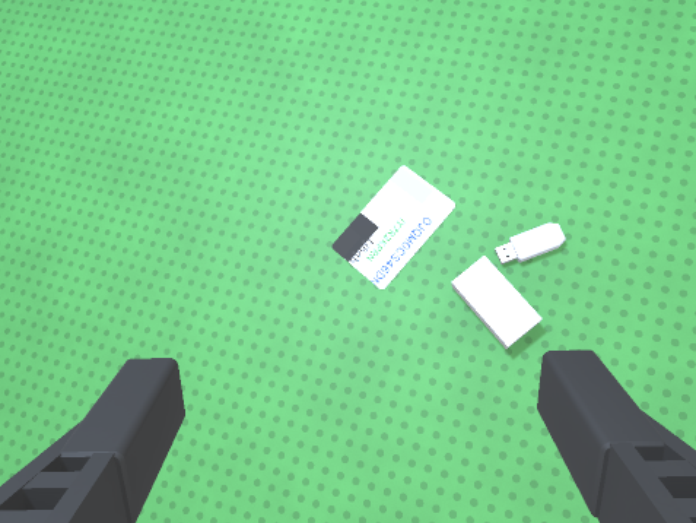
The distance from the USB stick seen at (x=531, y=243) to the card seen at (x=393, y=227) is 4.0 inches.
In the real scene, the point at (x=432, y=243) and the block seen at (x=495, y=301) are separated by 2.6 inches, point to point.
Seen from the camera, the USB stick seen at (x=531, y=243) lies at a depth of 15.3 inches.
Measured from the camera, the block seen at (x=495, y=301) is 14.8 inches away.
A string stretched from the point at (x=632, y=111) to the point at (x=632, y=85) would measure 0.9 inches.
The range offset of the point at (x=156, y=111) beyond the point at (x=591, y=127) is 3.3 inches.
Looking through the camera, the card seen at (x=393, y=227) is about 16.6 inches away.
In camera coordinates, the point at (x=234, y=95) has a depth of 18.9 inches.
